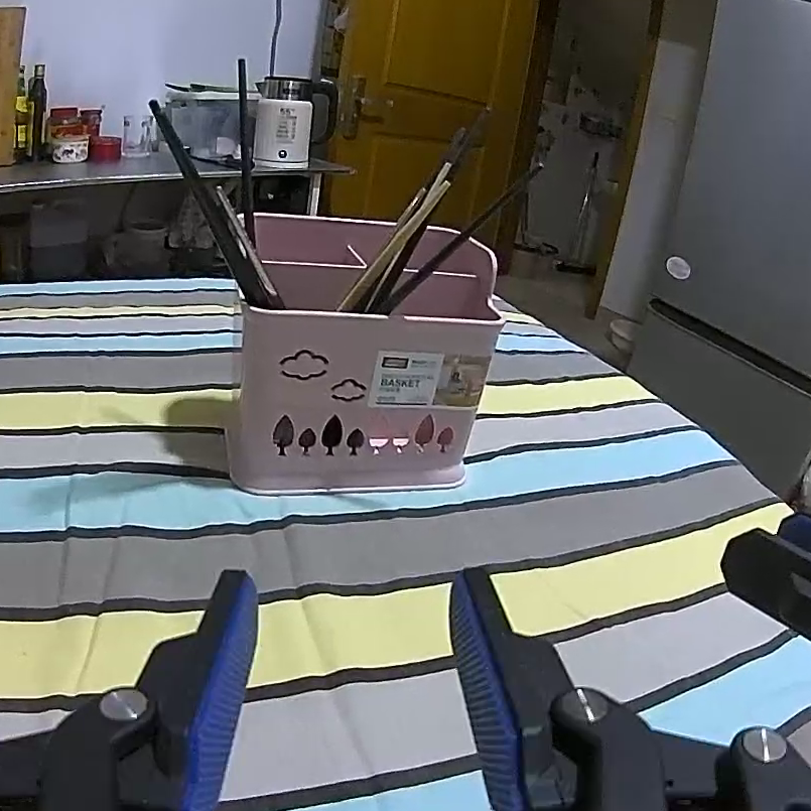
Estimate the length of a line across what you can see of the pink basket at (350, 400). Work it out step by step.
Actual size ≈ 13.6 cm
Edges: (241, 347), (485, 375)
Size in the image = √((485 - 241)² + (375 - 347)²) = 246 px
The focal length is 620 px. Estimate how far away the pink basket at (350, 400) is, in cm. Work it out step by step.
Distance = focal length · actual size / size in the image = 620 · 13.6 / 246 = 34.3 cm
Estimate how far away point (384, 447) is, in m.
0.357
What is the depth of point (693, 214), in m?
1.110
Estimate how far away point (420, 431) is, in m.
0.357
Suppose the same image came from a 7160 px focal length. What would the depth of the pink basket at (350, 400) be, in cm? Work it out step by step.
Distance = focal length · actual size / size in the image = 7160 · 13.6 / 246 = 395.8 cm
